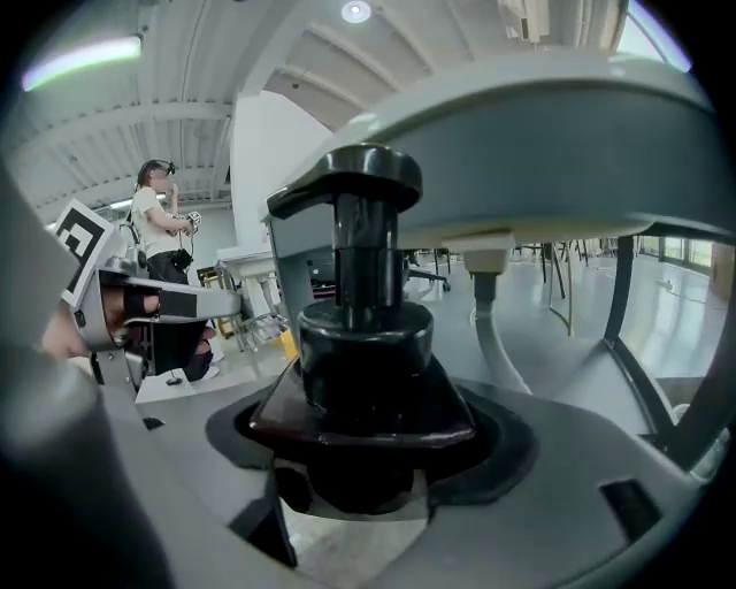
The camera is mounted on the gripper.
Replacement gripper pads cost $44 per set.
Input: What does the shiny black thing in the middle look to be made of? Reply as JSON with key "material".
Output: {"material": "plastic"}
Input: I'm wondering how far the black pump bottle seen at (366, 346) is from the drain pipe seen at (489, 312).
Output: 291 millimeters
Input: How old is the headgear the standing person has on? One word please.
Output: Unknown
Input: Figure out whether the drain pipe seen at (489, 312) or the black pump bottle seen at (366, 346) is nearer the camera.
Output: The black pump bottle
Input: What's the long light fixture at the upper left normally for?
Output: lighting the room
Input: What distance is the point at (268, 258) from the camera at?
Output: 903 millimeters
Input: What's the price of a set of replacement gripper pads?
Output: $44 per set
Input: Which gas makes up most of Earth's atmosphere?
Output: nitrogen
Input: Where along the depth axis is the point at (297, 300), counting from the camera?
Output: 339 millimeters
